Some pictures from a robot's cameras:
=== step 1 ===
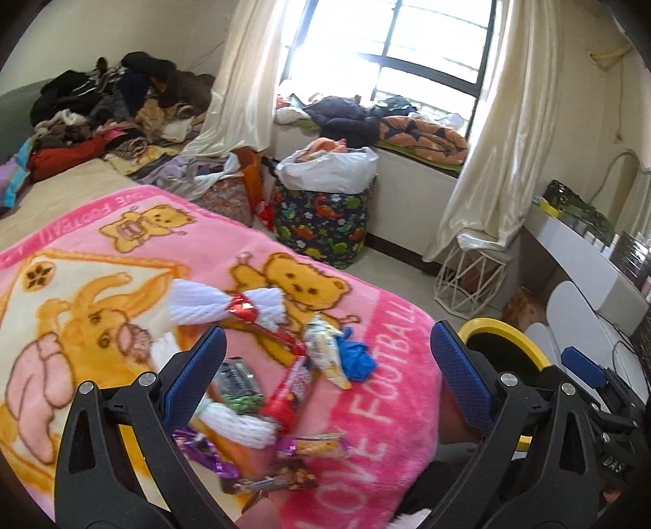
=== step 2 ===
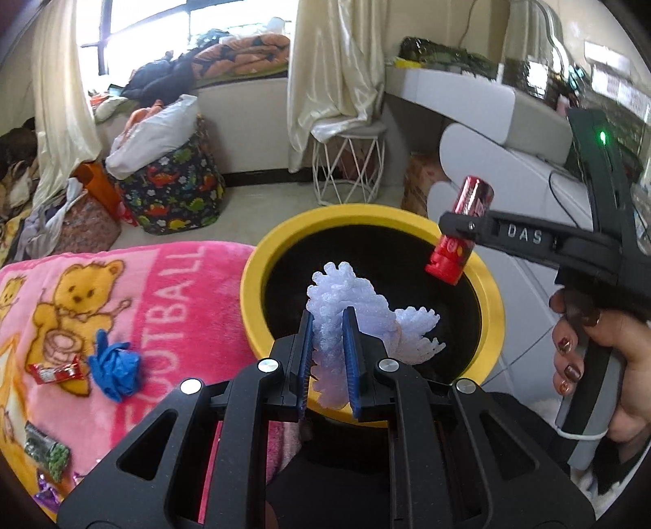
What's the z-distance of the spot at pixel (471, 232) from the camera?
About 154 mm
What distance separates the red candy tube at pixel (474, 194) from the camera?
About 174 mm
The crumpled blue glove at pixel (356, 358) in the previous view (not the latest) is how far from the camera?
About 275 mm
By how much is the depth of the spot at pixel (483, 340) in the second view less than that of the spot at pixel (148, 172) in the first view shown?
962 mm
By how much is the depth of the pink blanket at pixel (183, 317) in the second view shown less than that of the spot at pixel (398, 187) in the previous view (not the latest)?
1209 mm
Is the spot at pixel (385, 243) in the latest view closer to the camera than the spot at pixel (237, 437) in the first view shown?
No
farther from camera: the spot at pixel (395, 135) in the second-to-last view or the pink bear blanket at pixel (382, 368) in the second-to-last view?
The spot at pixel (395, 135) in the second-to-last view
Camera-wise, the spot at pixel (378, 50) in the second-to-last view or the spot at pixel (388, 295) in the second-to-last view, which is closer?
The spot at pixel (388, 295) in the second-to-last view
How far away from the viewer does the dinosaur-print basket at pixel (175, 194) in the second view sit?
About 941 mm
